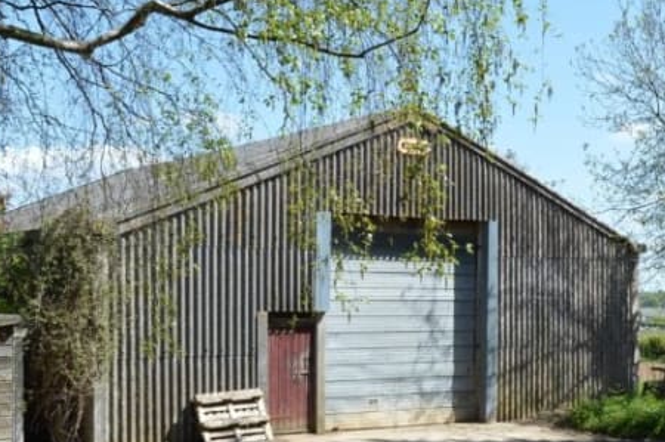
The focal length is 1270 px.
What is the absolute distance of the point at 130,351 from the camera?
16.9 meters

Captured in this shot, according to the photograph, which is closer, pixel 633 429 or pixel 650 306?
pixel 633 429

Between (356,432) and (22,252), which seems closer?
(22,252)

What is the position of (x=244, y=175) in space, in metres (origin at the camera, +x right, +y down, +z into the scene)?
(-1.20, -0.63, 17.89)

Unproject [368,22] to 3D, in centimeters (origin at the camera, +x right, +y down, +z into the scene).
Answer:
(22, -116, 757)

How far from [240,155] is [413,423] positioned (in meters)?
5.05

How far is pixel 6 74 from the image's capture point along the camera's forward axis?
26.1 feet

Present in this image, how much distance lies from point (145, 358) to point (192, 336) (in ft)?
2.59

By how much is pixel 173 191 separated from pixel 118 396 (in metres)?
8.84

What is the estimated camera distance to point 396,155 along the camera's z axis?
64.1ft

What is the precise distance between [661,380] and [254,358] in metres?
8.24

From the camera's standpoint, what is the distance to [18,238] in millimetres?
15957

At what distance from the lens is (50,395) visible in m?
16.2

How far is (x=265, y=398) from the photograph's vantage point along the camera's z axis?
18115 millimetres

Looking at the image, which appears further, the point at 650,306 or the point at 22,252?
the point at 650,306

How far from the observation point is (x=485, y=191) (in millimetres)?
20703

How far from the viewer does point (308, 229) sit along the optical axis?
9086 millimetres

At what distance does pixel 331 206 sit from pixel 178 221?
8.76 metres

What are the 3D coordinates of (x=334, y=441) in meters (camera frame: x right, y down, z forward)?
(0.03, 3.14, 17.98)

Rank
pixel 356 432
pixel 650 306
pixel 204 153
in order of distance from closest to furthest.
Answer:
pixel 204 153 → pixel 356 432 → pixel 650 306

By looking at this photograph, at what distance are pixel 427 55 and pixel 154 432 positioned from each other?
34.4 feet

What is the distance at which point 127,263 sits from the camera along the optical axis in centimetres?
1675

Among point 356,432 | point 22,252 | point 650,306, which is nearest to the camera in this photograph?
point 22,252
